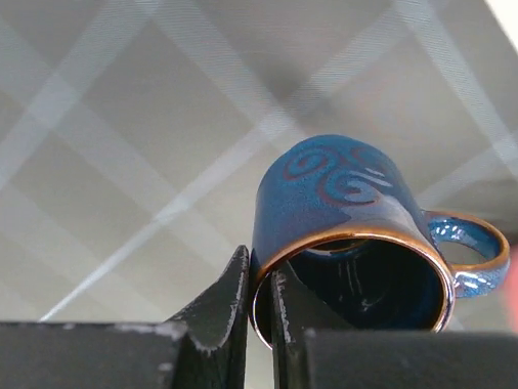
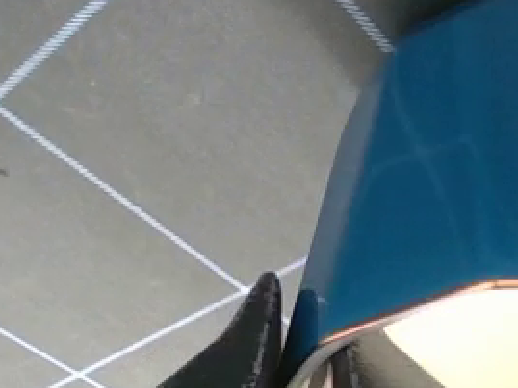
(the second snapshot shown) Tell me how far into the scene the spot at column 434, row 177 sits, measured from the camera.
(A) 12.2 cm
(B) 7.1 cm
(A)

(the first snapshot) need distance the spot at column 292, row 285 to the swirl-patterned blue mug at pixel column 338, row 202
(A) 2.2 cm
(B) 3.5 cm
(B)

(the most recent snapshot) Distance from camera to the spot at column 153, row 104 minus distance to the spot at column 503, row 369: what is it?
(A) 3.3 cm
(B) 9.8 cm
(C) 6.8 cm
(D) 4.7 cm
(C)

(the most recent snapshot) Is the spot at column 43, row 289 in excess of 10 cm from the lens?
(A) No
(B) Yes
(B)

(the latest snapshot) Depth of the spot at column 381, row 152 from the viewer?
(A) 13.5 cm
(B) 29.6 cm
(A)

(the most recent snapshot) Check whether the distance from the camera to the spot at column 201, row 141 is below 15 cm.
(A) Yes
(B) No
(B)

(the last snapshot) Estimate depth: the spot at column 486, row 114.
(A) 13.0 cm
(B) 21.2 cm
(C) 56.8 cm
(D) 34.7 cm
(A)

